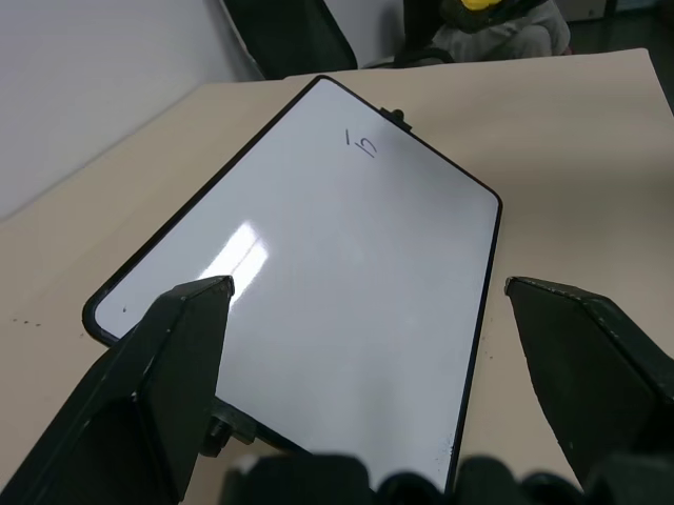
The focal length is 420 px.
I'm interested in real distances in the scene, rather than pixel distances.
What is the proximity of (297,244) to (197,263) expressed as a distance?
60mm

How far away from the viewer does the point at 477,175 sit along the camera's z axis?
1.378 feet

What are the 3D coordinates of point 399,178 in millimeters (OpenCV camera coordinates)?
(49, -60, 326)

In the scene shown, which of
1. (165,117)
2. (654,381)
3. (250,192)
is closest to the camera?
(654,381)

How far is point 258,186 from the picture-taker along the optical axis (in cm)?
26.0

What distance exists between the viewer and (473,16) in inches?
10.68

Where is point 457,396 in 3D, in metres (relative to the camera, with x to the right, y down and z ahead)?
(0.070, 0.082, 0.241)

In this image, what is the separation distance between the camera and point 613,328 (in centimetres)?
6.9

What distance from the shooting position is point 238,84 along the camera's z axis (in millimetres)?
846

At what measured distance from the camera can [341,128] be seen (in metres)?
0.328

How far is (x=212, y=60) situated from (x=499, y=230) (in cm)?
79.8

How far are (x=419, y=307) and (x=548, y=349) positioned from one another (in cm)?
17.9

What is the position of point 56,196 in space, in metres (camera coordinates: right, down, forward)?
(-0.416, -0.087, 0.609)

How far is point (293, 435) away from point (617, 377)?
0.153 metres

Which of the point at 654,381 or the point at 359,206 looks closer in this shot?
the point at 654,381

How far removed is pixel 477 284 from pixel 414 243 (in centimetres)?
5.5

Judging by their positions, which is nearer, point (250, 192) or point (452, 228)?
point (250, 192)

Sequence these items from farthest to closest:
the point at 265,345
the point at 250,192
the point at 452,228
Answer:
the point at 452,228 → the point at 250,192 → the point at 265,345

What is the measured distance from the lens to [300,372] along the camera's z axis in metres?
0.208

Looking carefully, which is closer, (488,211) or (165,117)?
(488,211)

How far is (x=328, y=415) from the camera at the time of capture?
0.202 metres

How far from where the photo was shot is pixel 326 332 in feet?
0.742

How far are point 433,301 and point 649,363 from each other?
210 mm
